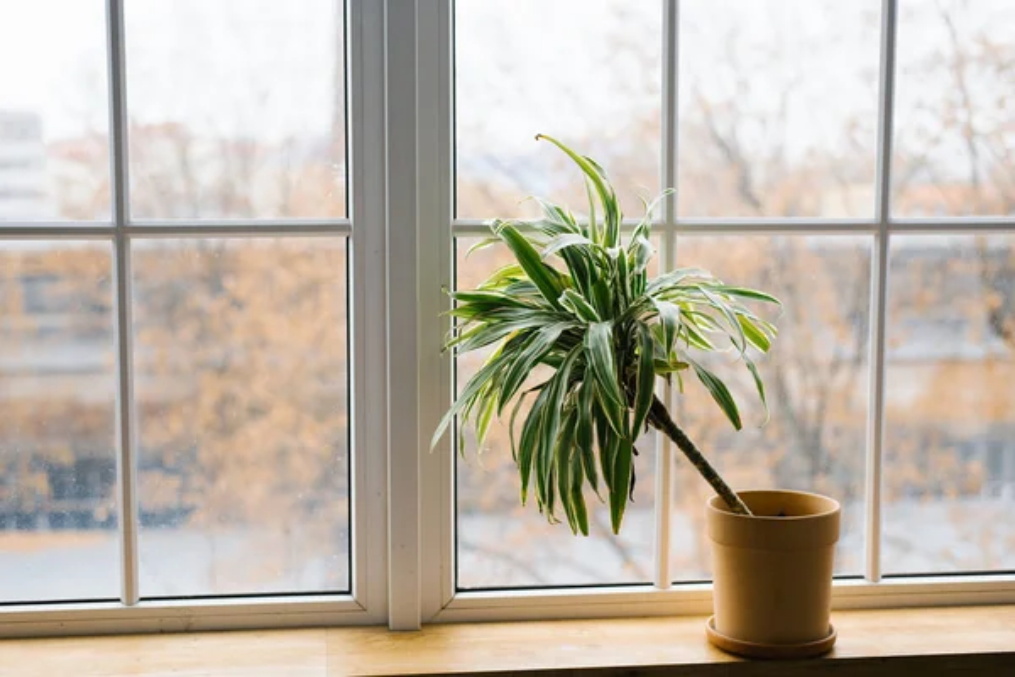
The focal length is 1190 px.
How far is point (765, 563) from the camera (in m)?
2.064
